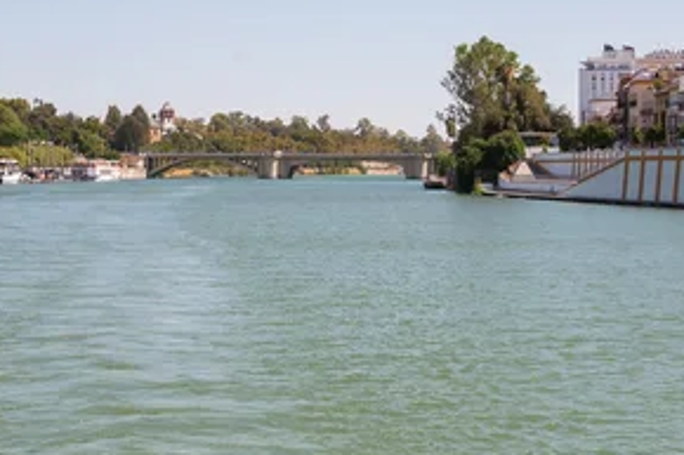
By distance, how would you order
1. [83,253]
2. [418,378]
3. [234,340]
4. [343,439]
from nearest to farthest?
[343,439], [418,378], [234,340], [83,253]

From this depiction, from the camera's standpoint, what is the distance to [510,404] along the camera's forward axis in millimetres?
21393

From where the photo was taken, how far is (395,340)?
2866 centimetres

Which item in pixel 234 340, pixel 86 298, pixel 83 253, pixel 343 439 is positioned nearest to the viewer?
pixel 343 439

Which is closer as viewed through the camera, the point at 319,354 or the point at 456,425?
the point at 456,425

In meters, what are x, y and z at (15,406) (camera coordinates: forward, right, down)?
(21.25, -4.39, 2.40)

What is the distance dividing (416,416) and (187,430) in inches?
123

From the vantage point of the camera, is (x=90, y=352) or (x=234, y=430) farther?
(x=90, y=352)

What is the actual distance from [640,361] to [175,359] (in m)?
7.61

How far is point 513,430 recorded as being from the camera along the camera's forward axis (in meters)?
19.5

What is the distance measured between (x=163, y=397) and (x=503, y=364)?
6112 mm

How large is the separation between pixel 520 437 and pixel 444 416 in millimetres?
1761

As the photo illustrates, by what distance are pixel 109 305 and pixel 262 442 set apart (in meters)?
16.7

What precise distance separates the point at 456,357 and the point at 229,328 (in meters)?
5.84

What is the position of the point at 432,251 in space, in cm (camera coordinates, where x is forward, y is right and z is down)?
(5695, 331, 86)

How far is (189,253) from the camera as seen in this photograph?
54.3 m

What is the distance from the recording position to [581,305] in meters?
35.2

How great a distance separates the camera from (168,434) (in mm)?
19147

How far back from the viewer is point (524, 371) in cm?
2450

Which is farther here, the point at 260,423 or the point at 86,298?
the point at 86,298

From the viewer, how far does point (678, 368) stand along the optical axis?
2468cm

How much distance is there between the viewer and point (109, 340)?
28.3m

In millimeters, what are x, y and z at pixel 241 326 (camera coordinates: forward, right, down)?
(30836, -1964, 1938)
